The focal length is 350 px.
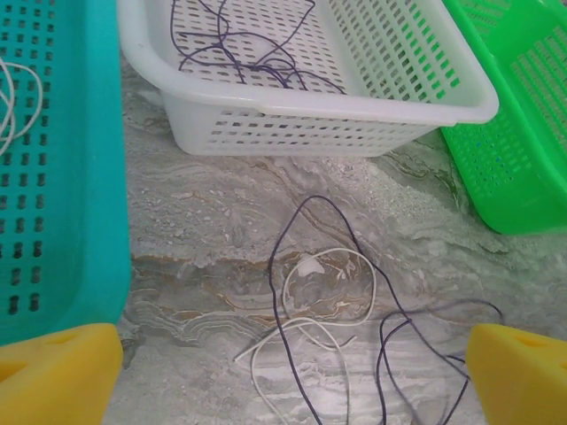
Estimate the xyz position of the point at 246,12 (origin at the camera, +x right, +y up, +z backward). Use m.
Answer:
(-0.044, 0.212, -0.366)

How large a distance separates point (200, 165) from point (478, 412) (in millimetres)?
279

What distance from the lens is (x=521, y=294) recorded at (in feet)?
1.07

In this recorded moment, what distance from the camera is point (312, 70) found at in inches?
14.17

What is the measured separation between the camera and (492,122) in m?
0.31

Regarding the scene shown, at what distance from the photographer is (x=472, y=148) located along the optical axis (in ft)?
1.13

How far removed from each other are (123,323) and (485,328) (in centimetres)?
18.7

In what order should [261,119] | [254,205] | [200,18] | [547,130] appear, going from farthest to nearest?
[547,130] → [200,18] → [254,205] → [261,119]

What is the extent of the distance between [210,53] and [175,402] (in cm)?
28.2

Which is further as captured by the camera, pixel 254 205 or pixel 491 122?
pixel 491 122

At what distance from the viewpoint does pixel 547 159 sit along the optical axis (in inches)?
10.39

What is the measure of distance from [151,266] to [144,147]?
93 millimetres

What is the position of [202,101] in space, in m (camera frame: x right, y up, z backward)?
(-0.041, 0.053, -0.165)

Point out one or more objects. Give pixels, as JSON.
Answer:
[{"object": "purple cable", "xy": [311, 198]}, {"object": "white cable", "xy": [321, 253]}]

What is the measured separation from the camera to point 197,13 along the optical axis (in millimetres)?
336

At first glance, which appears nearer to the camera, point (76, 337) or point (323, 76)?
point (76, 337)

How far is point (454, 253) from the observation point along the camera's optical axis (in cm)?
32.1

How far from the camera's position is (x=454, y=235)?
332 millimetres
